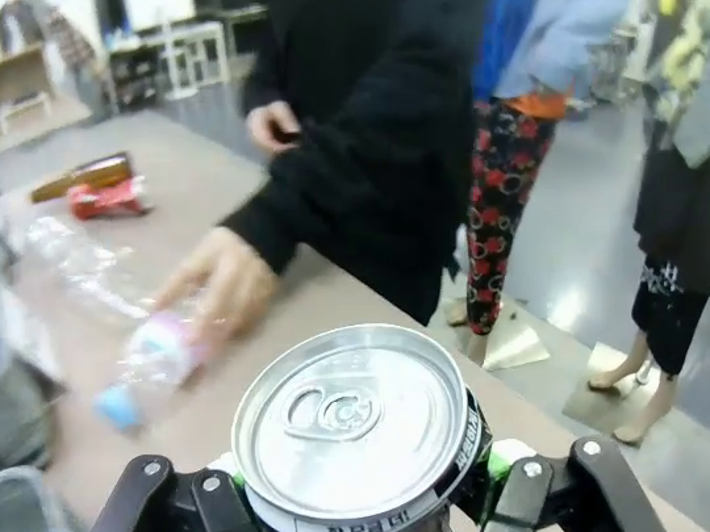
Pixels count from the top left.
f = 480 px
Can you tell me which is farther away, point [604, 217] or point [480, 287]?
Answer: In terms of distance to the camera, between point [604, 217] and point [480, 287] the larger belongs to point [604, 217].
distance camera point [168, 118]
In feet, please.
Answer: Seen from the camera, point [168, 118] lies at a depth of 12.8 feet.
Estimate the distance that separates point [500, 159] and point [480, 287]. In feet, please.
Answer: The actual distance between point [500, 159] and point [480, 287] is close to 1.4 feet.
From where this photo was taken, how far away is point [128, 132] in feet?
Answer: The estimated depth of point [128, 132] from the camera is 11.8 feet.
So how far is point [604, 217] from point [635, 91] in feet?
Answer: The straight-line distance between point [604, 217] and point [635, 91] is 11.1 feet.
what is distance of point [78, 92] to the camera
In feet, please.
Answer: Measured from the camera, point [78, 92] is 12.7 feet away.
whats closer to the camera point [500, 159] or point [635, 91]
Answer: Of point [500, 159] and point [635, 91], nearest the camera position is point [500, 159].
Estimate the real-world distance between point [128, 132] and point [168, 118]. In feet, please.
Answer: A string stretched from point [128, 132] to point [168, 118] would measure 1.4 feet.
